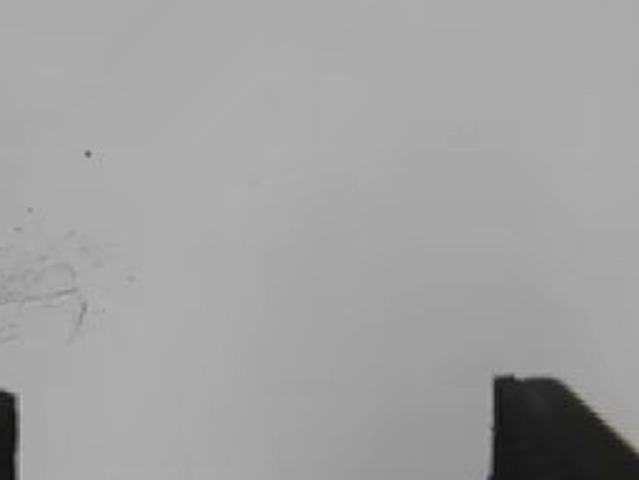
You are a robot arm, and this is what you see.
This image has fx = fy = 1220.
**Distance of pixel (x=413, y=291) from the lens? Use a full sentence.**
The image puts pixel (x=413, y=291) at a depth of 41.4 centimeters.

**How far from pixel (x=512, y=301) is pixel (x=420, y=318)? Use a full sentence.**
Measured point to point, pixel (x=420, y=318) and pixel (x=512, y=301) are 3.2 centimeters apart.

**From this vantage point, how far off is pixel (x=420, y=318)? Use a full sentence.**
Pixel (x=420, y=318) is at a depth of 40.7 centimeters.

